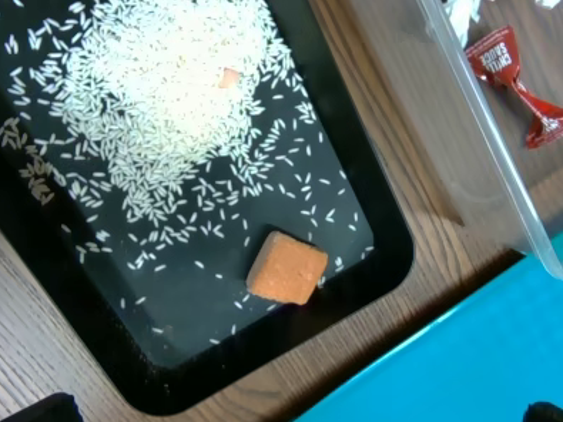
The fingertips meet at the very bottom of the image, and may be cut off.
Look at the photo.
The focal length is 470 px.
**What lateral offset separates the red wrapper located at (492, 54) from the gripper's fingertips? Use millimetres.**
115 millimetres to the right or so.

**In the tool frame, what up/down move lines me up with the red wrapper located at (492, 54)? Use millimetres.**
Move the gripper 59 millimetres up.

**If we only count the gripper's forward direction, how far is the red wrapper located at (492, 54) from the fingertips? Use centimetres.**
It's 23.2 centimetres.

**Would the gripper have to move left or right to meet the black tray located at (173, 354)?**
Confirmed: left.

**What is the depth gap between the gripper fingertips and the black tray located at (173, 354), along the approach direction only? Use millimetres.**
Roughly 165 millimetres.

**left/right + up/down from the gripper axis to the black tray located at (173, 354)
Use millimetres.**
Shift 81 millimetres to the left and 113 millimetres down.

